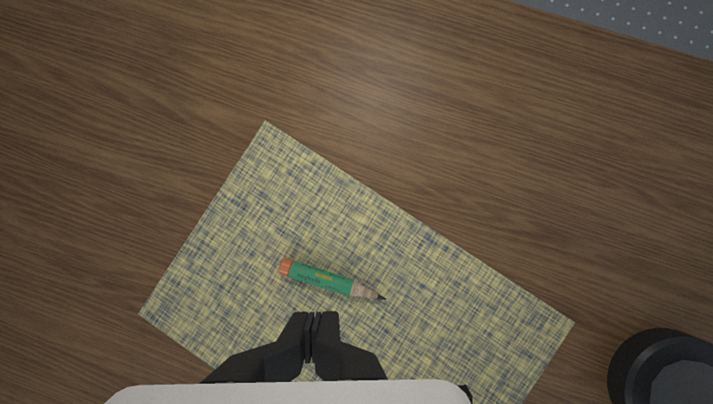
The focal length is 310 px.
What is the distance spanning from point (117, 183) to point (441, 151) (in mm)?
294

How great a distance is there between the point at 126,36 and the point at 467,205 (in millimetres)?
347

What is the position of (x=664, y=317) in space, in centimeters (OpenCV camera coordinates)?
(25.5, 9.5, 25.6)

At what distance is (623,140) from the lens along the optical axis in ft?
0.86

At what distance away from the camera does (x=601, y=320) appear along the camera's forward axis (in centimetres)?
25.9

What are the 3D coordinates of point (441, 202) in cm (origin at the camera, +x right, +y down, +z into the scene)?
(7.4, 0.0, 26.8)

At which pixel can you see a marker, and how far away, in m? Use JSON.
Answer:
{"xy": [324, 279], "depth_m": 0.256}

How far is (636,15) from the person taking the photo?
865 millimetres

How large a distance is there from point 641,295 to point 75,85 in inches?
21.00

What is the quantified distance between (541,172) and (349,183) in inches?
6.50

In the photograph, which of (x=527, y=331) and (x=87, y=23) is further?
(x=87, y=23)

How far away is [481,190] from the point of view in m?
0.27

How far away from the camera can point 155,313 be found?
0.28 meters

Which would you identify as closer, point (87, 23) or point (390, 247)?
point (390, 247)

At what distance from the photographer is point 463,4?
0.896ft

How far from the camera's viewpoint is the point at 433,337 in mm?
264

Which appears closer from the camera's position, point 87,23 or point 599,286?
point 599,286

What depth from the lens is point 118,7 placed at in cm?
28.9
